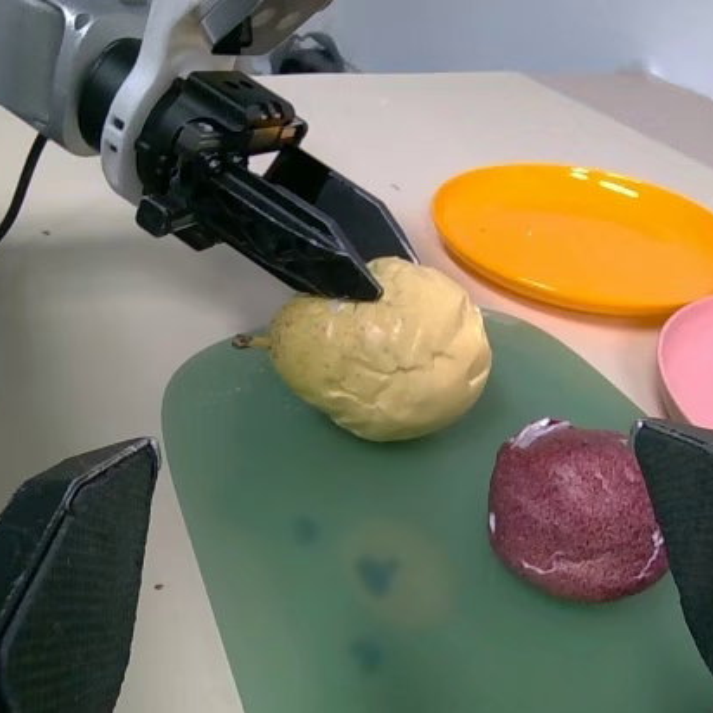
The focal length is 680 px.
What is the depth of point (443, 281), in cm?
26.0
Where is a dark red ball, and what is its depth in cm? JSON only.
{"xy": [573, 526], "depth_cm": 20.9}
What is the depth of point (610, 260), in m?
0.432
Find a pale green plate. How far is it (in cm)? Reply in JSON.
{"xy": [424, 693], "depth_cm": 20.7}
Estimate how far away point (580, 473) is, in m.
0.210
